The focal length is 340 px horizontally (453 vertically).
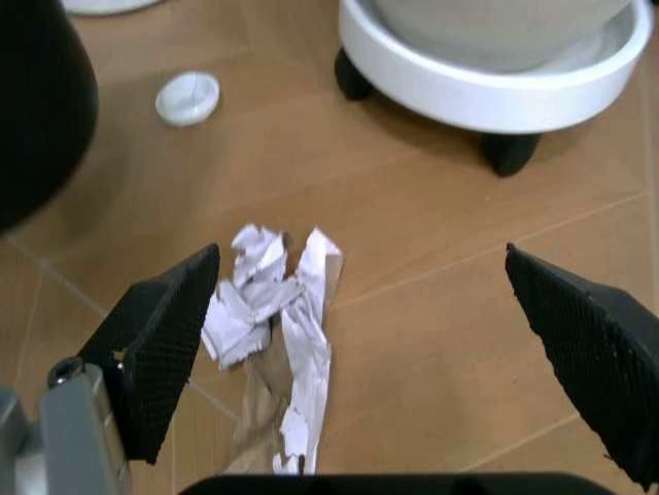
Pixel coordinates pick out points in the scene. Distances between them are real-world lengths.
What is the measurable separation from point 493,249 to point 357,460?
0.233m

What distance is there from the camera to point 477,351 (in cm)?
32.3

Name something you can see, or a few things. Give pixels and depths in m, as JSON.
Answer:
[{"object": "wad", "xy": [273, 309], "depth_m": 0.296}, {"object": "white disc lid", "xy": [187, 97], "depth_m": 0.500}]

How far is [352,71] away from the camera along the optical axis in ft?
1.606

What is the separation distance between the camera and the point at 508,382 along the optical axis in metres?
0.308

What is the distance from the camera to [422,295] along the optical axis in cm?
35.3

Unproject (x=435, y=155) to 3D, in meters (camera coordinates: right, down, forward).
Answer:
(0.148, -0.096, 0.451)

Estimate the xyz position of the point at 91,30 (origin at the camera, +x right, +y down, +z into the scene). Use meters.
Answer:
(-0.463, -0.322, 0.646)

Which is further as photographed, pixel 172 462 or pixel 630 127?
pixel 630 127

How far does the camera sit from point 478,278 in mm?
360

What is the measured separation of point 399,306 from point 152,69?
20.46 inches

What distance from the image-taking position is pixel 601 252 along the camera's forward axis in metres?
0.370

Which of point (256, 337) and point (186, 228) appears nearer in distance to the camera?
point (256, 337)

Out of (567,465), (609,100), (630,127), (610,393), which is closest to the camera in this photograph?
(610,393)

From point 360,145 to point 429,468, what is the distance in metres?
0.311

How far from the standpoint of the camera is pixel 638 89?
502 mm

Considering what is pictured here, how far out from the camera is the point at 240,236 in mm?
330

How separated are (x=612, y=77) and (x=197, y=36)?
2.075 ft
